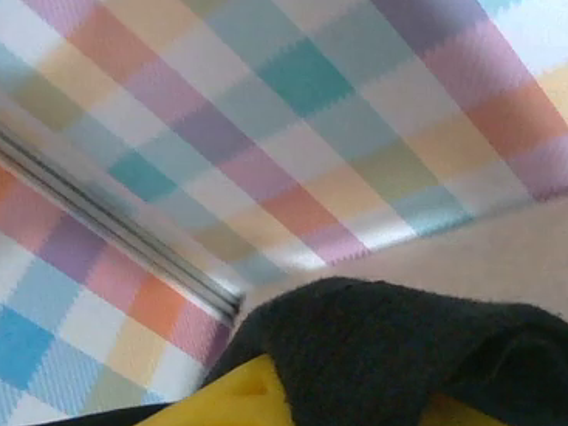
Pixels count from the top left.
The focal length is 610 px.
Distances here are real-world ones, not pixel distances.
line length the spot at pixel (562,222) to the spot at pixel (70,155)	71.1 centimeters
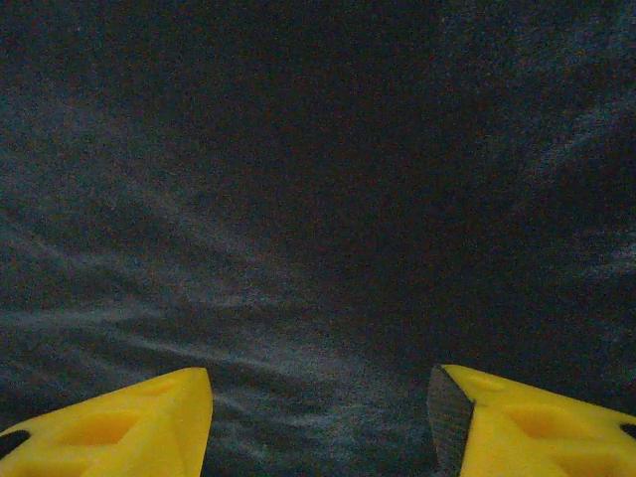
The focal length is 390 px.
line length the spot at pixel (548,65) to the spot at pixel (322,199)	7.3 centimeters
